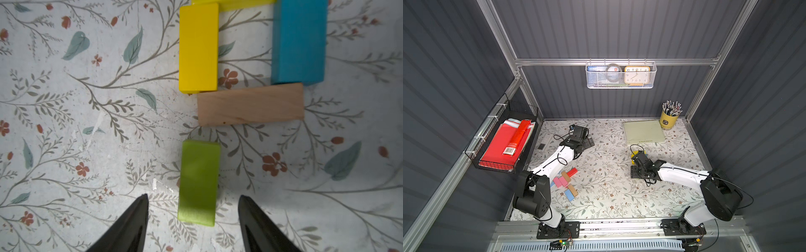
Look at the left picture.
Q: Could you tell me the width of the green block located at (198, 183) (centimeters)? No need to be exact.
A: It's about 3cm across.
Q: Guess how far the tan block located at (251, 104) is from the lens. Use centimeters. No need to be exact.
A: I'd say 10cm.
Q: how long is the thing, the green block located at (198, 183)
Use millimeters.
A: Approximately 61mm.
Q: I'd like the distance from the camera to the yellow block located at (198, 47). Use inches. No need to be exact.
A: It's roughly 4in from the lens.
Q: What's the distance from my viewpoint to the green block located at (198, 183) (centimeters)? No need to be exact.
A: Estimated at 11cm.
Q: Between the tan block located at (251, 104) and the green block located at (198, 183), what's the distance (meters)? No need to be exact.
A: Somewhere around 0.07m.
